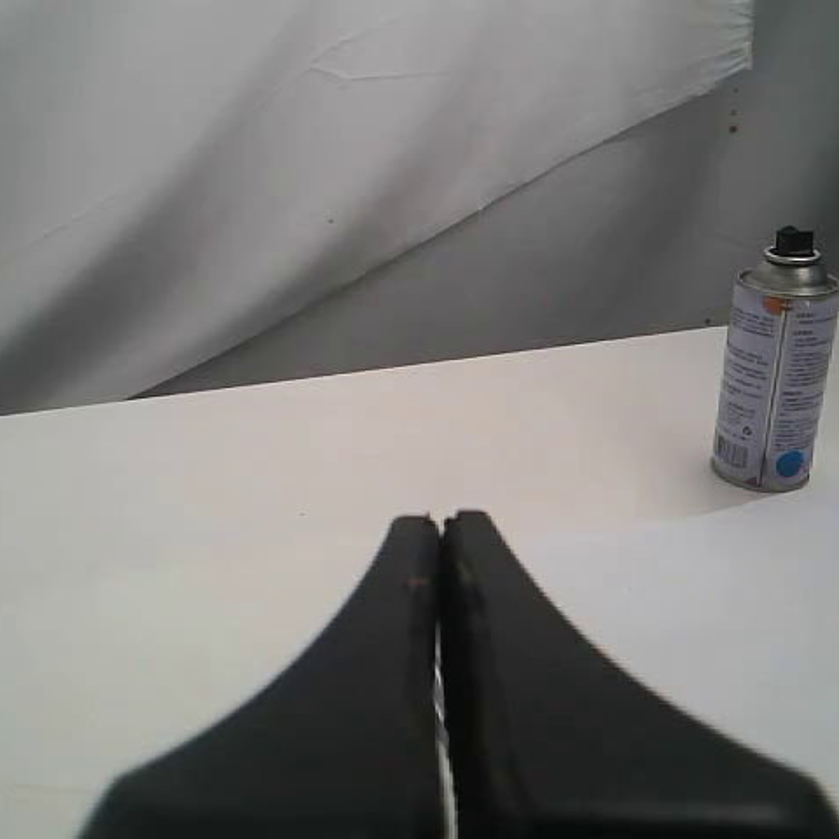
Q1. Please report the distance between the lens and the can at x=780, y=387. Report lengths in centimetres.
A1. The camera is 51 centimetres from the can at x=780, y=387.

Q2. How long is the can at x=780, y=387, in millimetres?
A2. It's about 164 millimetres long.

